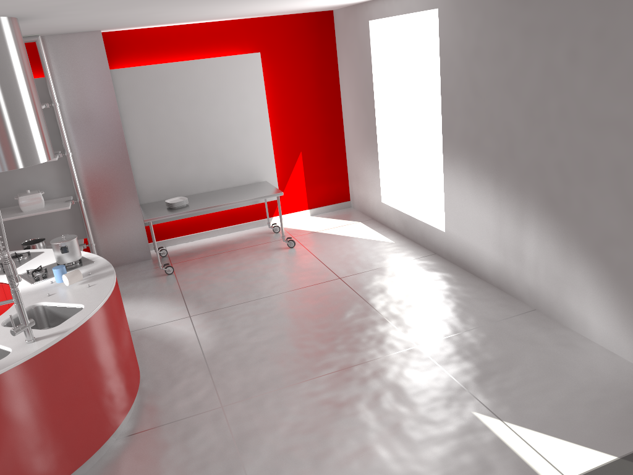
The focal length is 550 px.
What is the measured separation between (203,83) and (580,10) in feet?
13.6

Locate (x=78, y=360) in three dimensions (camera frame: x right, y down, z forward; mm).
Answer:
(-1348, 700, 3110)

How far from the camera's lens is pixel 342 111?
7.33 m

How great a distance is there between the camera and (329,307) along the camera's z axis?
4.91 m

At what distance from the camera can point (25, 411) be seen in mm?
2831

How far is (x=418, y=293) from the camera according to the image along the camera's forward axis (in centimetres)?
497

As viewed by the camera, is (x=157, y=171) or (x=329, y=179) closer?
(x=157, y=171)

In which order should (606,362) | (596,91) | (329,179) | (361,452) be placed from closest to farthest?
(361,452)
(596,91)
(606,362)
(329,179)

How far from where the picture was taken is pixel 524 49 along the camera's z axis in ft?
13.0

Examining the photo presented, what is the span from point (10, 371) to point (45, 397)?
0.26 metres

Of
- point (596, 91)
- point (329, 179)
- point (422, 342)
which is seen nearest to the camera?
point (596, 91)

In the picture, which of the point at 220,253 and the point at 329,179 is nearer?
the point at 220,253

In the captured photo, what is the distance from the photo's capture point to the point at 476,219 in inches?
196

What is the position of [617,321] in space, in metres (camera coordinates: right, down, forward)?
(2.03, 0.57, 3.70)

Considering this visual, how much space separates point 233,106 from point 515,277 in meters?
3.78

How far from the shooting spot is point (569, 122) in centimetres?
373

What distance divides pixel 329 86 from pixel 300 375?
4.41m

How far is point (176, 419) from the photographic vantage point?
3.62 m

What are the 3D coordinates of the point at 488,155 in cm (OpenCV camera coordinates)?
(145, -69, 462)

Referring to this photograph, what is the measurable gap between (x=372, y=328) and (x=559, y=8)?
8.72 feet

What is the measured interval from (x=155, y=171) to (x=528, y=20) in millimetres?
4302

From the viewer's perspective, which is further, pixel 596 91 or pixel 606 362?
pixel 606 362

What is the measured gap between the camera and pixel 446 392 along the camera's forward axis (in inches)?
141
